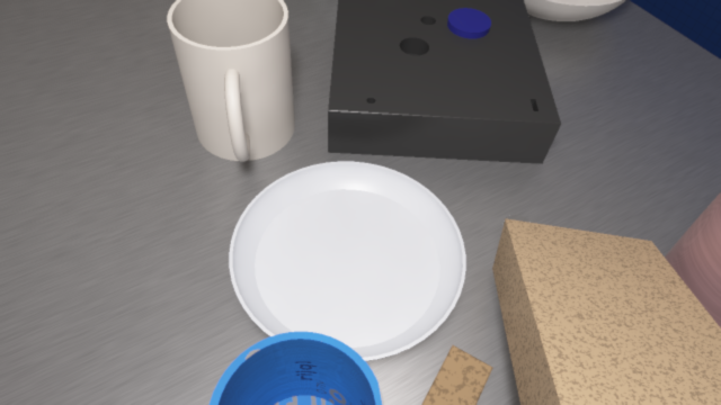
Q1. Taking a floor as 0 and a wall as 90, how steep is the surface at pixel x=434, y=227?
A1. Roughly 39 deg

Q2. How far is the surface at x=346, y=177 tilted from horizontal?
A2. Roughly 45 deg

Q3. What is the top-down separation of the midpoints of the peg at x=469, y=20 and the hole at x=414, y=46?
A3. Roughly 6 cm

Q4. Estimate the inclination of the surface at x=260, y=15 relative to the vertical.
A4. Roughly 0 deg

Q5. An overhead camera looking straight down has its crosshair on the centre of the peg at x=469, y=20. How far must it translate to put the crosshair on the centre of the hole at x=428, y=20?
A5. Roughly 4 cm

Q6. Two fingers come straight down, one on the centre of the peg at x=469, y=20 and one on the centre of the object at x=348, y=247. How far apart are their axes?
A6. Roughly 25 cm

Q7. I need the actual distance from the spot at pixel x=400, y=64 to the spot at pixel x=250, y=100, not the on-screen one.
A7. Roughly 13 cm

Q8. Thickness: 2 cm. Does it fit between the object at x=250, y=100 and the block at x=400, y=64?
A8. Yes

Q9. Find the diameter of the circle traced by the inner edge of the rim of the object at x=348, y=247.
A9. Roughly 15 cm

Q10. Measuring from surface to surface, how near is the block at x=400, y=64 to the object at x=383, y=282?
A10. Roughly 3 cm

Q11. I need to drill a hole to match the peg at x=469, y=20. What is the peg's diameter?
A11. Roughly 4 cm

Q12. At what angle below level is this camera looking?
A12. Roughly 52 deg

